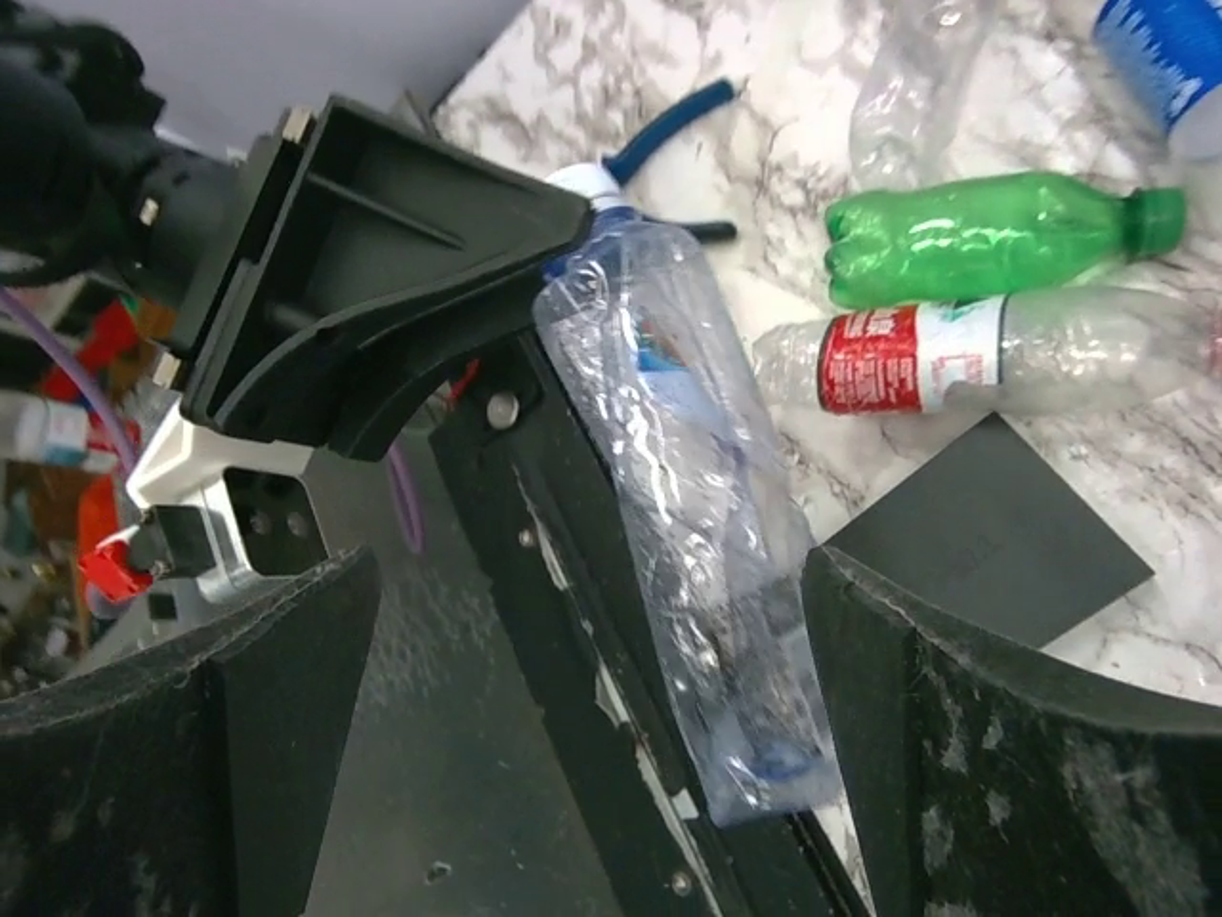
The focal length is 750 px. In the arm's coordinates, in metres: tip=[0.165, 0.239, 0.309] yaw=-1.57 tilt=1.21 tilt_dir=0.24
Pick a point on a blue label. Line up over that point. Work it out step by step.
Blue label: pixel (1159, 46)
Where the gripper would land: (665, 577)
Error right in the image ≈ 0.147 m
Error up in the image ≈ 0.242 m
Image right, in the arm's axes = (cos(yaw), sin(yaw)) = (cos(-1.57), sin(-1.57)) = (0.001, -1.000)
Image up, in the arm's axes = (-sin(yaw), cos(yaw)) = (1.000, 0.001)
Move = error right × image right + error up × image up = 0.147 × (0.001, -1.000) + 0.242 × (1.000, 0.001) = (0.242, -0.147) m
Goal = tip + move = (0.165, 0.239) + (0.242, -0.147) = (0.407, 0.092) m
Distance to move = √(0.242² + (-0.147)²) = 0.283 m
Already lined up (within 0.02 m)? 0.283 ≥ 0.02, so no
